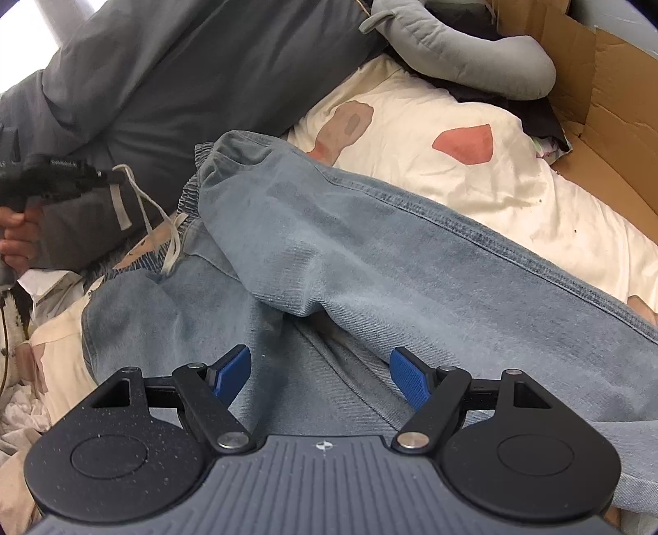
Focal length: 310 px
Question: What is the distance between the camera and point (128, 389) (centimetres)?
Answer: The depth of point (128, 389) is 7.5 centimetres.

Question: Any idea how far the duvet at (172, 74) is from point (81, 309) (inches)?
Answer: The vector from the duvet at (172, 74) to point (81, 309) has a length of 16.0 inches.

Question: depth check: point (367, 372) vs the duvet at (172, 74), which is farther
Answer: Comparing how far point (367, 372) and the duvet at (172, 74) are from the camera, the farther is the duvet at (172, 74).

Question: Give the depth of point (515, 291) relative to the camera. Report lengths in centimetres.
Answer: Seen from the camera, point (515, 291) lies at a depth of 24.2 centimetres.

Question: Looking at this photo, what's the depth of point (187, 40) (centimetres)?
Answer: From where the picture was taken, point (187, 40) is about 29.7 centimetres away.

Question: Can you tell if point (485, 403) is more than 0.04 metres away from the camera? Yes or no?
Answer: Yes.

